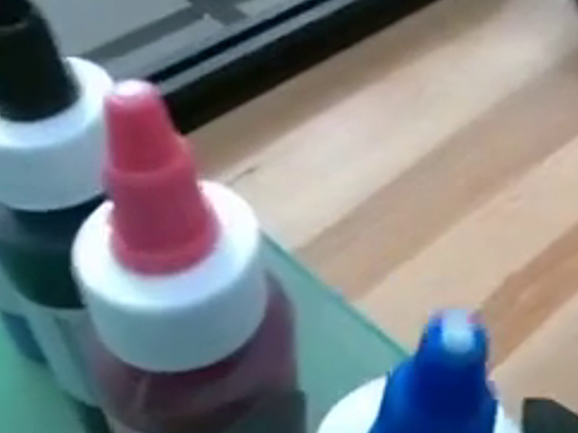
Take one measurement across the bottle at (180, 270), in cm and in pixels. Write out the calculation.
True size ≈ 2.5 cm
Edge pixels: (85, 292), (261, 252)
Size in the image = √((261 − 85)² + (292 − 252)²) = 180 px
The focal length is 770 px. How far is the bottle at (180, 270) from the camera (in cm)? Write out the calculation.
Depth = focal length × true size ÷ size in the image = 770 × 2.5 ÷ 180 = 10.7 cm
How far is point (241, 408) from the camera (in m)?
0.12
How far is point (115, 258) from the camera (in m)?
0.10
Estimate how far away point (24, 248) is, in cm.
13.6
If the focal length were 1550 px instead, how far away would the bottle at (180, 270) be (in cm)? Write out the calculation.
Depth = focal length × true size ÷ size in the image = 1550 × 2.5 ÷ 180 = 21.5 cm
